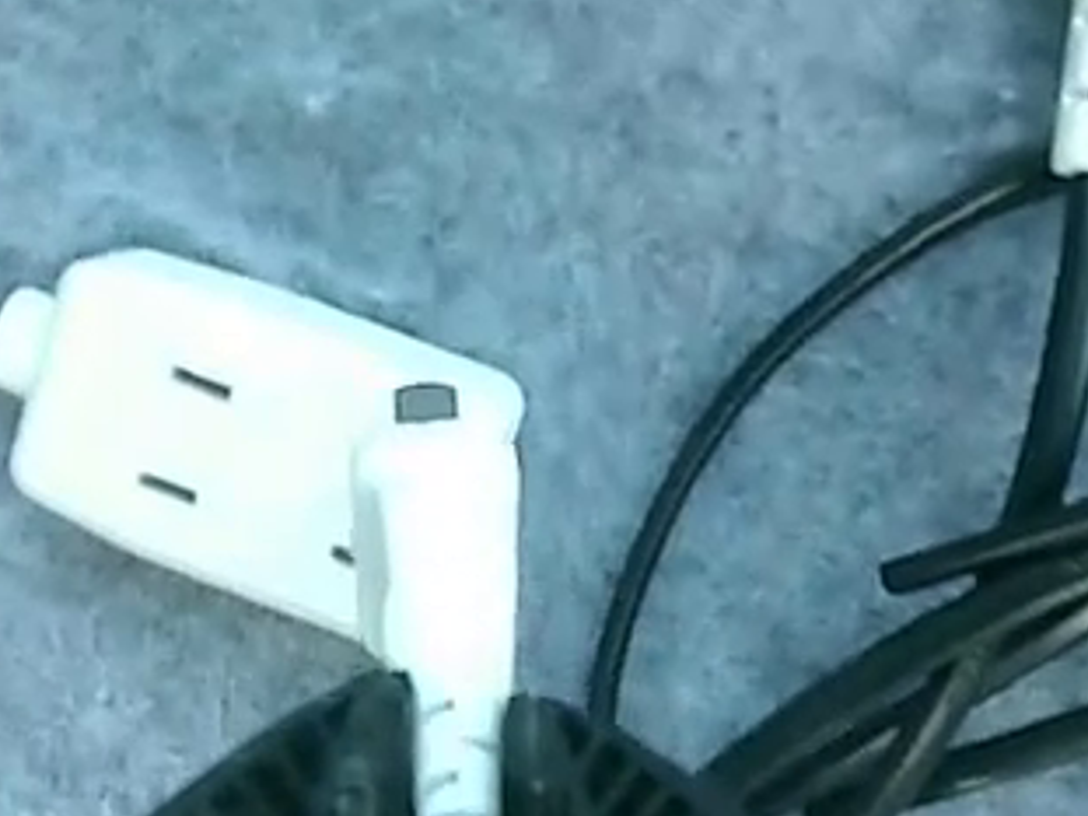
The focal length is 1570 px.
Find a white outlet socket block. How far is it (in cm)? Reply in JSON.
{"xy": [197, 400], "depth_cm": 16.7}
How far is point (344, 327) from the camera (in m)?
0.165
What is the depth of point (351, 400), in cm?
16.4
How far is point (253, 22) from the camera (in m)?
0.176
